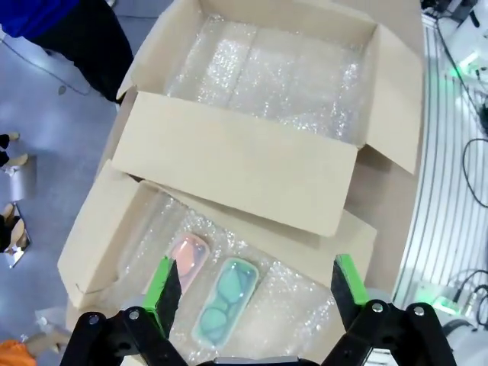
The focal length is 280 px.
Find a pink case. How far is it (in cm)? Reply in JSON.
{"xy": [191, 252], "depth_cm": 45.6}
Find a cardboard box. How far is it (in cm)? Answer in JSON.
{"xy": [273, 162], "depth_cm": 37.1}
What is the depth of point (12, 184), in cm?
153.2
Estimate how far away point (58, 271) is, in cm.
141.1
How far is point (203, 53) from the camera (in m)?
0.490
